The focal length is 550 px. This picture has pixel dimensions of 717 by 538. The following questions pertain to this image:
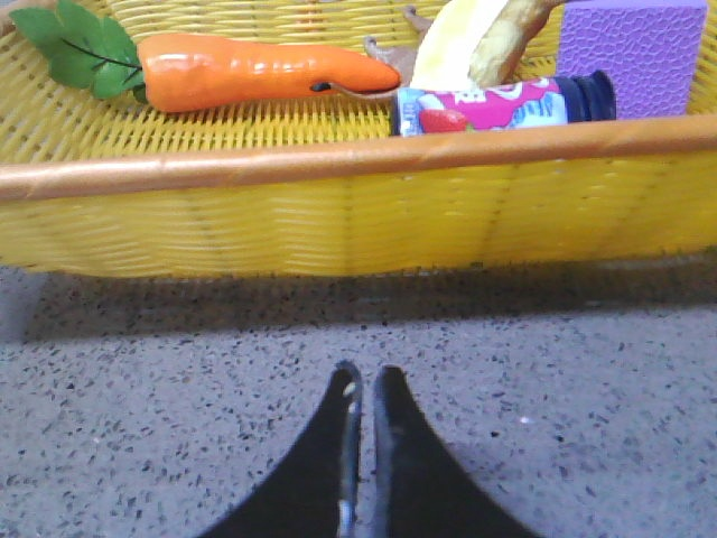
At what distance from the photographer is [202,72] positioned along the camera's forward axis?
0.30 m

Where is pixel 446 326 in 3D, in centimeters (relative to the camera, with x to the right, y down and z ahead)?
(2.8, 2.4, 18.7)

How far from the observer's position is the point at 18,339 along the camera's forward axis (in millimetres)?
187

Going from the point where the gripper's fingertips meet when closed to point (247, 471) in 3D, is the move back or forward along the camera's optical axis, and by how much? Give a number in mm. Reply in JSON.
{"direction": "forward", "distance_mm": 30}

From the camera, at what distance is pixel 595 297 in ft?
0.65

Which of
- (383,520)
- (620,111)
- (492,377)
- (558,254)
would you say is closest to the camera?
(383,520)

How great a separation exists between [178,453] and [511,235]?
118mm

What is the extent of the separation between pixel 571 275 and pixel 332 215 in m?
0.10

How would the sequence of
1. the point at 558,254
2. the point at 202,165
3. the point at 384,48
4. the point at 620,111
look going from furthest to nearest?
the point at 384,48, the point at 620,111, the point at 558,254, the point at 202,165

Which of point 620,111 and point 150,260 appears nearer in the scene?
point 150,260

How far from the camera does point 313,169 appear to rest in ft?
0.45

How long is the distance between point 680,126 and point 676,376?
3.04 inches

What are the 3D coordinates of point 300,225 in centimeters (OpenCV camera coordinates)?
(-1.8, -0.9, 16.1)

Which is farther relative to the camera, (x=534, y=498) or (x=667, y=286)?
(x=667, y=286)

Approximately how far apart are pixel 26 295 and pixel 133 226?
0.263ft

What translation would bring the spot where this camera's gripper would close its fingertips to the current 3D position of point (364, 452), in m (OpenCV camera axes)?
(0.000, 0.002, -0.022)

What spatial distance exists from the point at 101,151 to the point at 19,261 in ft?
0.38

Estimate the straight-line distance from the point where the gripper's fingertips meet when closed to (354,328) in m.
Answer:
0.07

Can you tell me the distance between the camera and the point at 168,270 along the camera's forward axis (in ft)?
0.61

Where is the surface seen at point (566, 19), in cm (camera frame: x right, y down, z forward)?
(9.5, -11.0, 25.7)

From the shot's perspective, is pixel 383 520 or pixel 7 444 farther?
pixel 7 444

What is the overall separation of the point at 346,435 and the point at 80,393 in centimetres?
11.8

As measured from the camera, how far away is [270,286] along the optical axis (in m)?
0.21

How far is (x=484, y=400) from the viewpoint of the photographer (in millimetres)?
163

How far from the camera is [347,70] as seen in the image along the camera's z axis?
1.005ft

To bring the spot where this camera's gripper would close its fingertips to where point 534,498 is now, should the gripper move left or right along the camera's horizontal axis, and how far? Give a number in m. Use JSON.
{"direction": "right", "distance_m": 0.043}

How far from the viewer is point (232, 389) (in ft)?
0.55
